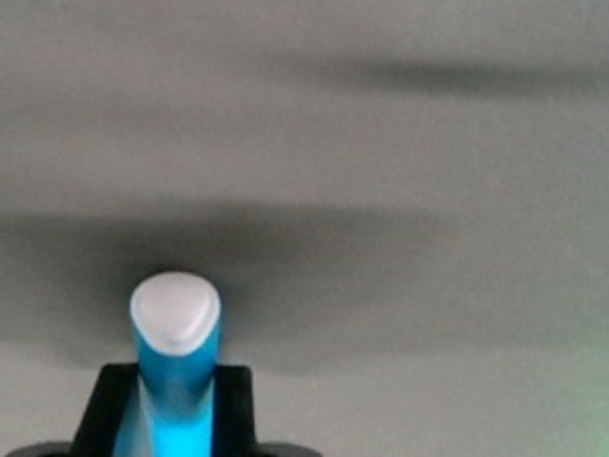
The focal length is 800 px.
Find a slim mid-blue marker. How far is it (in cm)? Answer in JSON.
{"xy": [171, 398], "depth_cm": 14.5}
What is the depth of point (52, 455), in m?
0.124
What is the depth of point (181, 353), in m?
0.131
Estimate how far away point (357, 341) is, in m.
0.158
